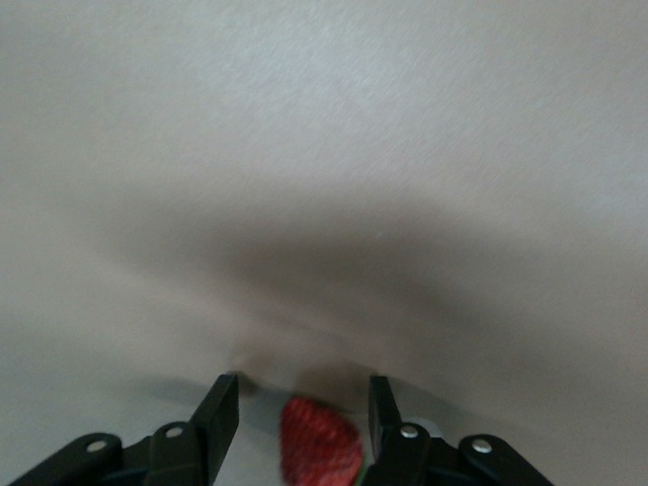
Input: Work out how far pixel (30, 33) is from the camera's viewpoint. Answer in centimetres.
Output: 12.7 cm
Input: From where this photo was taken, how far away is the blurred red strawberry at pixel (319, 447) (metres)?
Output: 0.142 m
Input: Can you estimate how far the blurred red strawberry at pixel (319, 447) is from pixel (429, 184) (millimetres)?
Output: 102 mm
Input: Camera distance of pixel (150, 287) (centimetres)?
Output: 14.6 cm
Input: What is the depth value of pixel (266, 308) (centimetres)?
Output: 14.7 cm
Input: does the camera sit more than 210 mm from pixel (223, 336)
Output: nope
